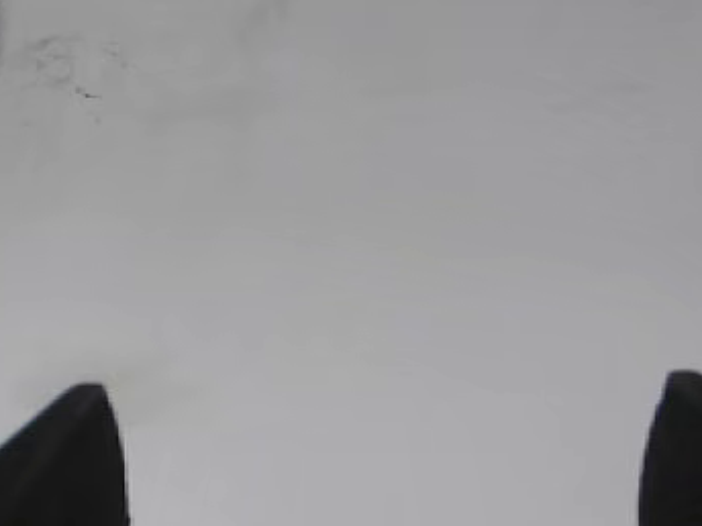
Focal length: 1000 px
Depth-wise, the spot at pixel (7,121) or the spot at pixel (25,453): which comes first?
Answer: Going with the spot at pixel (25,453).
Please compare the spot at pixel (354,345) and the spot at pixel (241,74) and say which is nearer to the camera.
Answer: The closer one is the spot at pixel (354,345).
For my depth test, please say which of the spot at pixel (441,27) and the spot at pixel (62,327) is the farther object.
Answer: My answer is the spot at pixel (441,27).
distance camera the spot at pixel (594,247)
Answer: 40.9 cm or so.
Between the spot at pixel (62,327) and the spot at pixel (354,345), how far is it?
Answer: Close to 11.1 cm.
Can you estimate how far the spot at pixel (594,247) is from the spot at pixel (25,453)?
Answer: About 33.7 cm apart.
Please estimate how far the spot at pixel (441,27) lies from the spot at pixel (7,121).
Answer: That's roughly 20.7 cm.
